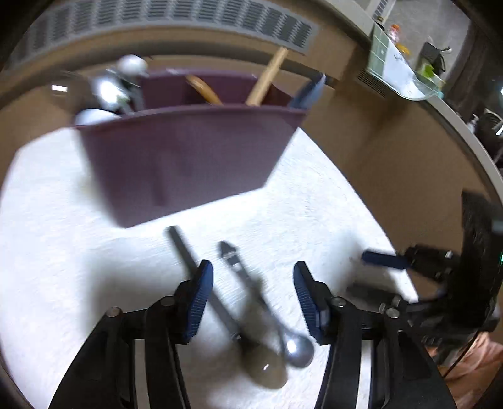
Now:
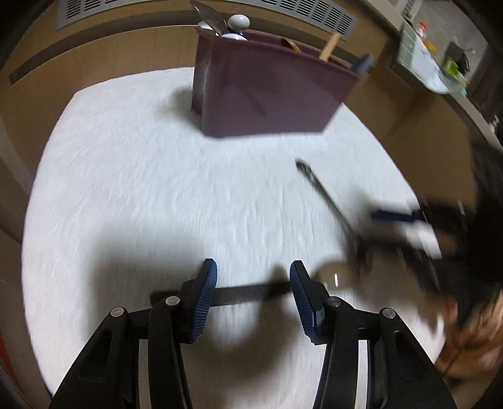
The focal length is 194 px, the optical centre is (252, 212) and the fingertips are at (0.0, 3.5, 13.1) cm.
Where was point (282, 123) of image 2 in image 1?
[204, 193]
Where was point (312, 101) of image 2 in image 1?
[239, 159]
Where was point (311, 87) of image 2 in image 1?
[234, 144]
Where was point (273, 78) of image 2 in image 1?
[171, 147]
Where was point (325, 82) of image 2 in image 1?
[255, 132]
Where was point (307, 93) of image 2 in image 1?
[232, 150]
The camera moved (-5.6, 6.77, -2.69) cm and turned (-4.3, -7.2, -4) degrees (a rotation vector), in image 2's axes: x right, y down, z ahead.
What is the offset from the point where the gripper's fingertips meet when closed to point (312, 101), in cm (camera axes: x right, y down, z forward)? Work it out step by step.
Same point in image 1: (239, 159)
Lens distortion: too large to triangulate
Depth ≈ 18.8 cm
Right of the camera ≈ 6.8 cm
Down from the camera ≈ -12.7 cm
From the fingertips = (right, down, depth) - fingertips = (6.8, -12.7, 18.8) - (0.0, 3.5, 13.1) = (6.8, -16.2, 5.7) cm
Is that point where the fingertips would close? no
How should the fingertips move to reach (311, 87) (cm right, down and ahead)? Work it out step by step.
Same point in image 1: (234, 144)
Lens distortion: too large to triangulate
Depth ≈ 16.7 cm
Right of the camera ≈ 6.3 cm
Down from the camera ≈ -13.2 cm
From the fingertips = (right, down, depth) - fingertips = (6.3, -13.2, 16.7) - (0.0, 3.5, 13.1) = (6.3, -16.7, 3.6) cm
Is that point where the fingertips would close? no
